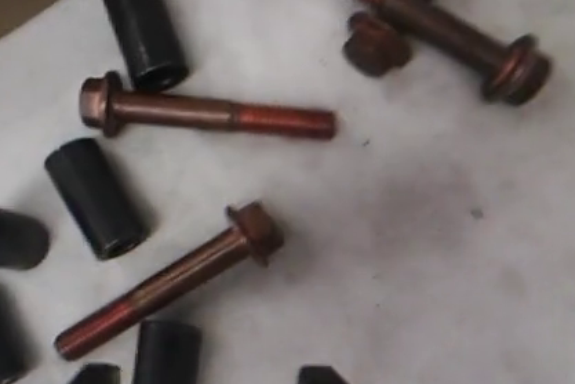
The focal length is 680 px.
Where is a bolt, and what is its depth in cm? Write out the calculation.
Location: (171, 274)
Opposite edges: (74, 324), (273, 219)
Size in pixels = √((273 - 74)² + (324 - 219)²) = 225 px
True size ≈ 6.6 cm
Depth = focal length × true size / size in pixels = 680 × 6.6 / 225 = 19.9 cm
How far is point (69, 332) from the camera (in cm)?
20.0
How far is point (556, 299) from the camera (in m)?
0.191
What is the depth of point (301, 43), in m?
0.214
